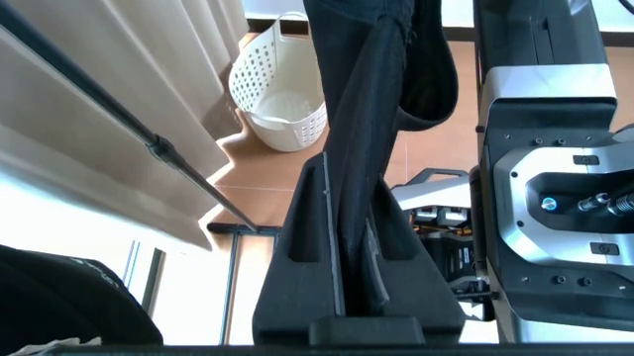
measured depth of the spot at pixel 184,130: 1015 mm
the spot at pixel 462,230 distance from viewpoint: 1031 mm
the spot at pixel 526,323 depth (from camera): 331 mm
